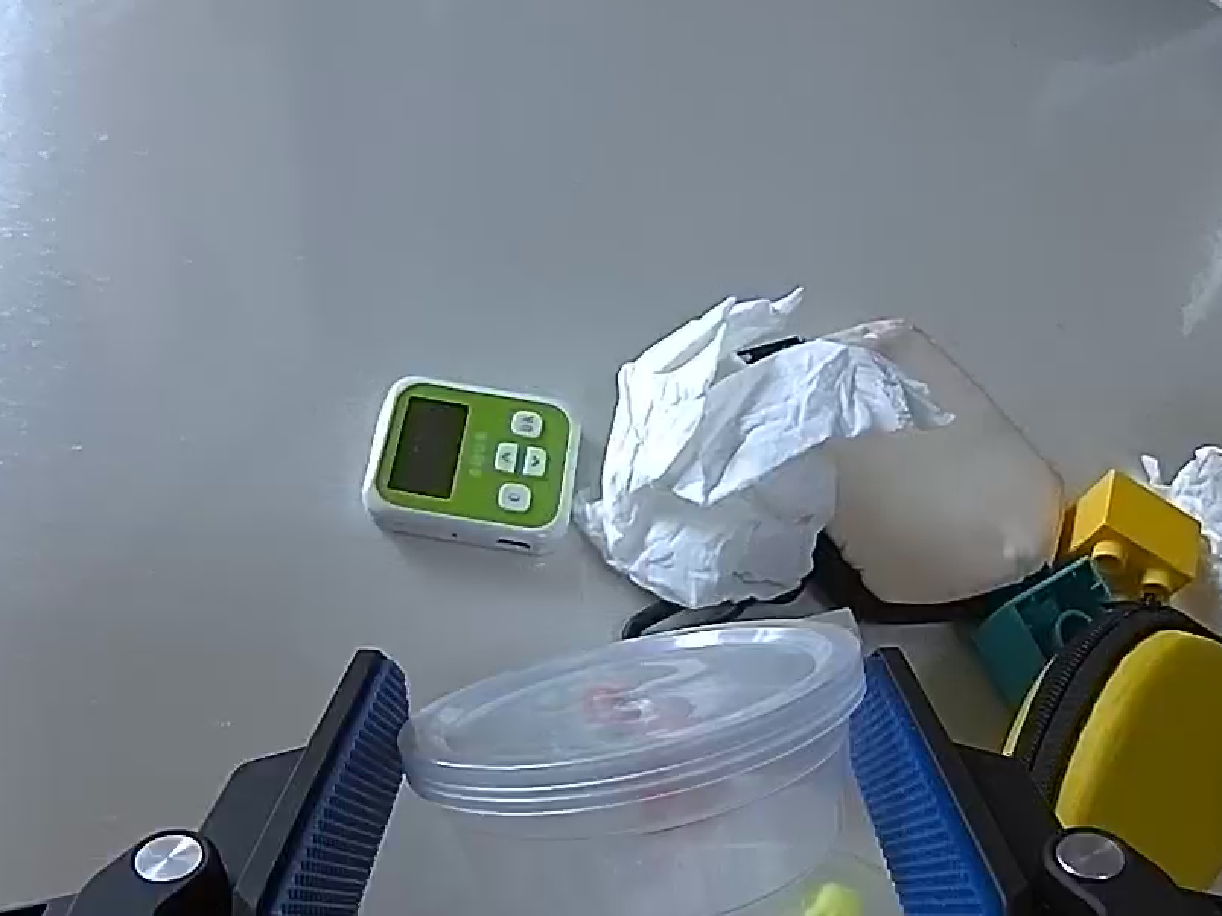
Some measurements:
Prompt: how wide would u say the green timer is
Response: About 1.9 inches.

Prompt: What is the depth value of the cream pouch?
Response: About 8.8 inches.

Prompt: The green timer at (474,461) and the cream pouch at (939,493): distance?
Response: About 4.4 inches.

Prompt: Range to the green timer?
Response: About 8.4 inches.

